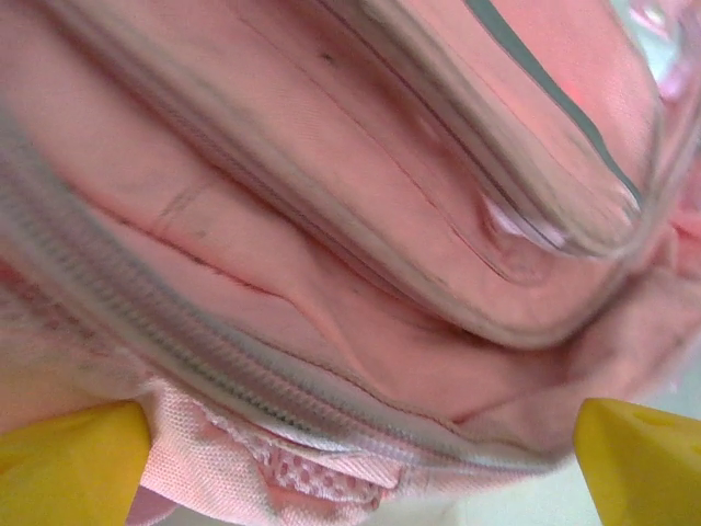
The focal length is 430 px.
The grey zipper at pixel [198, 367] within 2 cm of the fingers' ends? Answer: No
